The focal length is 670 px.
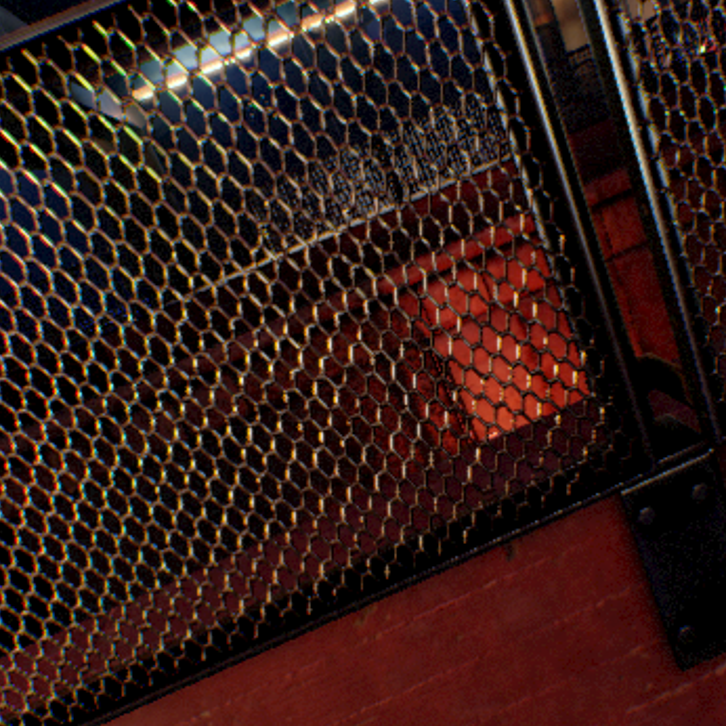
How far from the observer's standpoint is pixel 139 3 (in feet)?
3.72

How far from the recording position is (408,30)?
1165mm

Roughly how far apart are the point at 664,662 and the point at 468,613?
0.59 meters

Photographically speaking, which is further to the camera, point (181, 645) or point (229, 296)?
point (229, 296)

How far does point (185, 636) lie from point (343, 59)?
1.16 m

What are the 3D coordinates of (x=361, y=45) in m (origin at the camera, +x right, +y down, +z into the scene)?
(0.15, -19.78, 43.09)

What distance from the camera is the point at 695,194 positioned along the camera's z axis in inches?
474

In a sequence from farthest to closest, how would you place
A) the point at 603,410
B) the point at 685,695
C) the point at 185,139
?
1. the point at 185,139
2. the point at 685,695
3. the point at 603,410

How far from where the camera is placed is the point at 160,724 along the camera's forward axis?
5.45 ft

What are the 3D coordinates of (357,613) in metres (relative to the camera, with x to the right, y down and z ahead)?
(-0.01, 0.62, 1.63)

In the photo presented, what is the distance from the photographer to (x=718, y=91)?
11.8m

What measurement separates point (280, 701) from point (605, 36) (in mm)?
1629

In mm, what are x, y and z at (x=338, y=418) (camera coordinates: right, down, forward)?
(-398, 1066, 12607)

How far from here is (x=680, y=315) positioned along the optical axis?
128cm

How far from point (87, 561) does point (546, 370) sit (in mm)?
9413

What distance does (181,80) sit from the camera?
91.2 ft

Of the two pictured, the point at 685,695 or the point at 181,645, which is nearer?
the point at 181,645

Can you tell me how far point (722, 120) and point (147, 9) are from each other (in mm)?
13422

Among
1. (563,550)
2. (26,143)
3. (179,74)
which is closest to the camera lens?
(26,143)

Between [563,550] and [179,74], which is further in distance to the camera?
[179,74]

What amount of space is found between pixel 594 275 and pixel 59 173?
152 ft

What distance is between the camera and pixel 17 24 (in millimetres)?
19362

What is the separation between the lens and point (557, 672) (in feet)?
5.63
